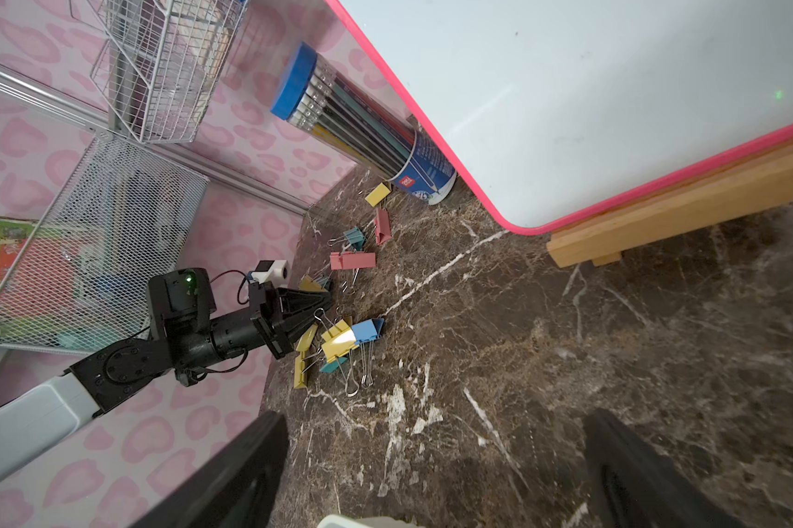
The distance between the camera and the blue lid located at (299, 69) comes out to 0.267m.
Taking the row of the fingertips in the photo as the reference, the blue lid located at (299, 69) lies above it.
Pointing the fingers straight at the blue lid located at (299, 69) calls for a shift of 0.115m left and 0.100m up.
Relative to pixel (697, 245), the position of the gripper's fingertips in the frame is lower.
